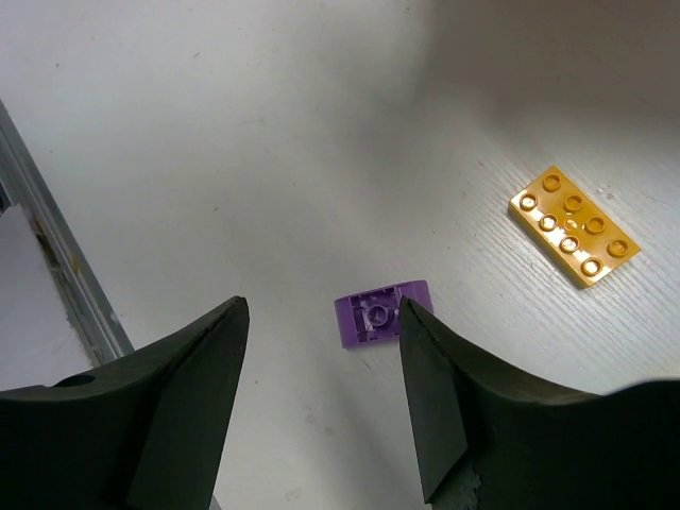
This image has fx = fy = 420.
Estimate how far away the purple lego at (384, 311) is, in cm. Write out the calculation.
Real size ~ 3.1 cm
Endpoints: (379, 289), (391, 339)
Size in pixels = sqrt((391 - 379)**2 + (339 - 289)**2) = 51 px
Depth = focal length * real size / size in pixels = 420 * 3.1 / 51 = 25.5 cm
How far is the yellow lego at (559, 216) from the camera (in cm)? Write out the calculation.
Real size ~ 6.2 cm
Endpoints: (528, 185), (612, 269)
Size in pixels = sqrt((612 - 528)**2 + (269 - 185)**2) = 119 px
Depth = focal length * real size / size in pixels = 420 * 6.2 / 119 = 21.9 cm
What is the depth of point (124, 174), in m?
0.38
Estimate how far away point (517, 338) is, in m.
0.24
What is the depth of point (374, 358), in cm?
27.3
